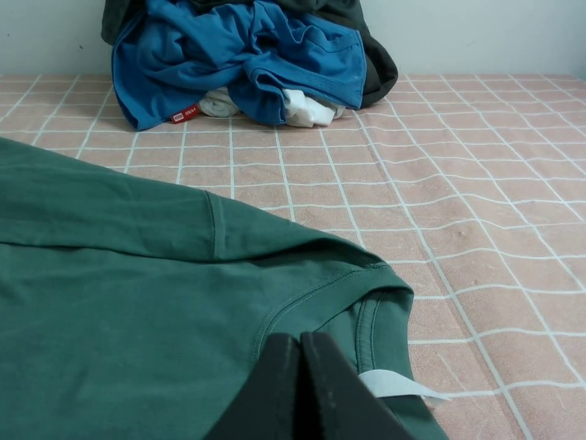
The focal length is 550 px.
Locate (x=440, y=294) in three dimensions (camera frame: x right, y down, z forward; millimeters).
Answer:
(98, 50, 372)

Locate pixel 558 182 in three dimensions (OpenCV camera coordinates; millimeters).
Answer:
(244, -34, 517)

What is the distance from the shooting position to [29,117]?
59.8cm

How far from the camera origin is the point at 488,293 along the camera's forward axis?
0.374 m

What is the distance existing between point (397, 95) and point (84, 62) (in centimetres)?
40.6

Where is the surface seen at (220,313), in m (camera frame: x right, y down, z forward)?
(-0.045, 0.059, 0.344)

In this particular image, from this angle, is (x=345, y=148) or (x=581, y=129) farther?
(x=581, y=129)

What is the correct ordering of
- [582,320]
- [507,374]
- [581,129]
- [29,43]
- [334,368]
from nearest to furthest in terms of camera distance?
[334,368] → [507,374] → [582,320] → [581,129] → [29,43]

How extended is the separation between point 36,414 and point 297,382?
0.777ft

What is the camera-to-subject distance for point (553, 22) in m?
0.751

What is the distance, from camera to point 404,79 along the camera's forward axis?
0.758 metres

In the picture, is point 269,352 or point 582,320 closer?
point 269,352

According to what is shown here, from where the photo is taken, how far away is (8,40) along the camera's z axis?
70.0cm

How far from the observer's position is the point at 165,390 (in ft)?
0.966

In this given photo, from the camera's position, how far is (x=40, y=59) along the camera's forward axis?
71.6 centimetres

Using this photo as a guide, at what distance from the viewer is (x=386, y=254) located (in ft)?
1.338

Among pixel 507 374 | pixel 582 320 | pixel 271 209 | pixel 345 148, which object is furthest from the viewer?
pixel 345 148

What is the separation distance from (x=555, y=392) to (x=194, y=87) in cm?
43.6

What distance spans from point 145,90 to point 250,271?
0.296m

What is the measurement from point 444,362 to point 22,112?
0.519 metres

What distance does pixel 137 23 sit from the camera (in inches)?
22.92

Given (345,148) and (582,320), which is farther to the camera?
(345,148)

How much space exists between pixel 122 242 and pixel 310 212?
0.492 ft
